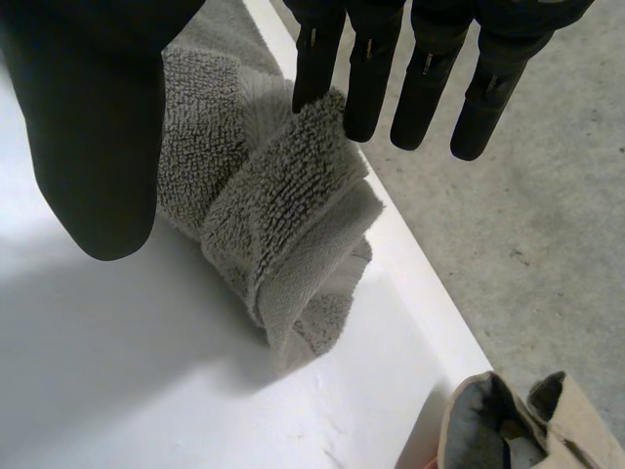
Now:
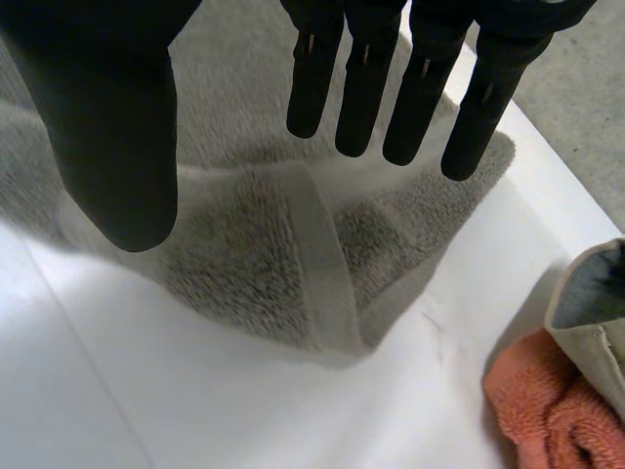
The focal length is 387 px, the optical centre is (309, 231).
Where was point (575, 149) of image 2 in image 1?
[451, 273]
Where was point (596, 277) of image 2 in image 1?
[473, 407]
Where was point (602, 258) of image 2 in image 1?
[477, 388]
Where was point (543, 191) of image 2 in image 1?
[427, 312]
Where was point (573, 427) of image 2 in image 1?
out of view
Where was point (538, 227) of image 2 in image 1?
[424, 347]
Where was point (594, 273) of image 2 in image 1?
[471, 402]
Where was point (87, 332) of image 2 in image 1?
out of view
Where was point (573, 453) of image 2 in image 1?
out of view
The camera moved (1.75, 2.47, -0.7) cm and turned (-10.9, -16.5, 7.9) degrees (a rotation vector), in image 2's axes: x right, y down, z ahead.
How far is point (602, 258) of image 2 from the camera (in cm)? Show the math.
Match in image 1: (477, 388)
Lens distortion: small
Corrected for the turn = (477, 388) rotated by (10.9, 16.5, -7.9) degrees = (637, 294)
Parallax in y = 294 - 258 = 36 px
Pixels from centre = 294 - 231 = 63 px
Depth = (focal length * move down - pixels from centre * move ahead) / parallax = (387 * 2.47 - 63 * (-0.7)) / 36 = (955.89 - (-44.1)) / 36 = 999.99 / 36 = 27.8 cm
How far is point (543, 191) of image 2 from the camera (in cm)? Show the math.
Match in image 1: (427, 312)
Lens distortion: small
Corrected for the turn = (427, 312) rotated by (10.9, 16.5, -7.9) degrees = (567, 216)
Parallax in y = 216 - 191 = 25 px
Pixels from centre = 216 - 231 = -15 px
Depth = (focal length * move down - pixels from centre * move ahead) / parallax = (387 * 2.47 - (-15) * (-0.7)) / 25 = (955.89 - 10.5) / 25 = 945.39 / 25 = 37.8 cm
